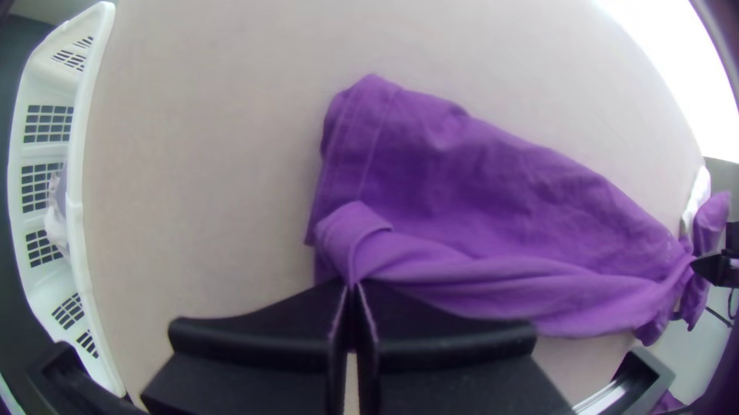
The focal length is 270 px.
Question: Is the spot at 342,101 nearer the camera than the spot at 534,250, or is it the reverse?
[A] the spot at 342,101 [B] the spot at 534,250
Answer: [A] the spot at 342,101

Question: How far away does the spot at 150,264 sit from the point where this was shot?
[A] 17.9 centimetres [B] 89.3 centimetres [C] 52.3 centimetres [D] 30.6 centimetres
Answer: [A] 17.9 centimetres

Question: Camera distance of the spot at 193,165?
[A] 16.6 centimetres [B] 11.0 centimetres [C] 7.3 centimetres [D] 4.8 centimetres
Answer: [A] 16.6 centimetres

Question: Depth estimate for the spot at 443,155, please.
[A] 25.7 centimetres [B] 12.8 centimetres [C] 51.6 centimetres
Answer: [B] 12.8 centimetres

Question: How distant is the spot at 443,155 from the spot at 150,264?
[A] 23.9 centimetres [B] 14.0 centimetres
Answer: [A] 23.9 centimetres

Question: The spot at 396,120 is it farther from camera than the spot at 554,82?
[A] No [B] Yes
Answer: [A] No

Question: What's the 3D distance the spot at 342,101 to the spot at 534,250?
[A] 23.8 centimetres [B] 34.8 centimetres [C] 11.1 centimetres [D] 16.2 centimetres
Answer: [D] 16.2 centimetres

